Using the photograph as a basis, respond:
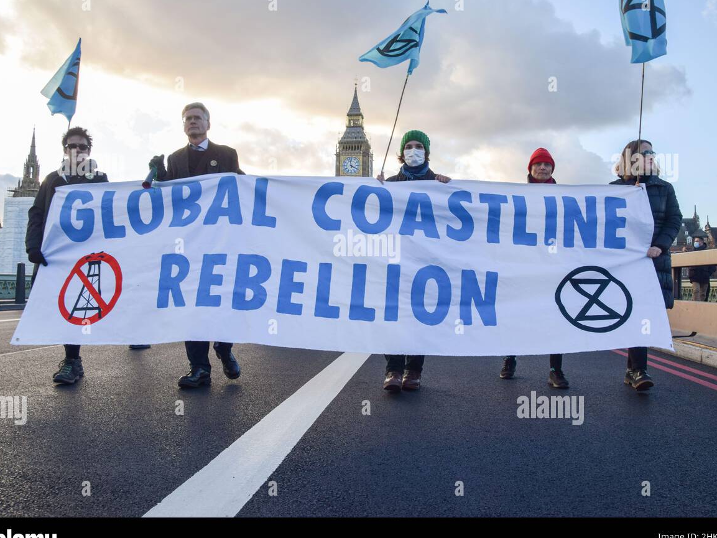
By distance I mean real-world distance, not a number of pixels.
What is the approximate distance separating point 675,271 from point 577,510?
40.3 feet

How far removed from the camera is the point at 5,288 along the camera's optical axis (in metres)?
19.3

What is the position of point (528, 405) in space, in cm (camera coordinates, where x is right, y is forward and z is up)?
(130, 400, -104)

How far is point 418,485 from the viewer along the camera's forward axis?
2.41 meters

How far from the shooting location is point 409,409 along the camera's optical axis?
3878mm

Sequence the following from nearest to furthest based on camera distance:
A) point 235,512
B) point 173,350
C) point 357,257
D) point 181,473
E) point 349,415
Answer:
point 235,512, point 181,473, point 349,415, point 357,257, point 173,350

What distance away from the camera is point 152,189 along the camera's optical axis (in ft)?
15.1

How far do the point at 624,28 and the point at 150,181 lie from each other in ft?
15.1

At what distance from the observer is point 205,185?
4.57 m

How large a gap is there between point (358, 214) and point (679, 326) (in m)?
7.94

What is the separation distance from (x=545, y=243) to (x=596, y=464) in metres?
2.14

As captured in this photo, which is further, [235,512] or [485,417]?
[485,417]

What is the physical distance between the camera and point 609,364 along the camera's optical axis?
20.4 ft

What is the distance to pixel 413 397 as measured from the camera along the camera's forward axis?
4293mm

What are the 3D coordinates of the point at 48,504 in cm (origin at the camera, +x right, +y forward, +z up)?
(-125, 214, -95)

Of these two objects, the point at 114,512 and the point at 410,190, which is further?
the point at 410,190

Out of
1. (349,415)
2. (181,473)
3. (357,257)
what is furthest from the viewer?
(357,257)

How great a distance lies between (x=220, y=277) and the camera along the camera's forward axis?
4.22 metres

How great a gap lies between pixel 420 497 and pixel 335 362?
4009 millimetres

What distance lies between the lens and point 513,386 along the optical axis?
4.77 metres

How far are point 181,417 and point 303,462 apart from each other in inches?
47.9

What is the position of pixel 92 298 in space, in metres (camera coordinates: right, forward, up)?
(-2.13, 4.29, -0.24)

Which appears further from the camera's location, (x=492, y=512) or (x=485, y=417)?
(x=485, y=417)
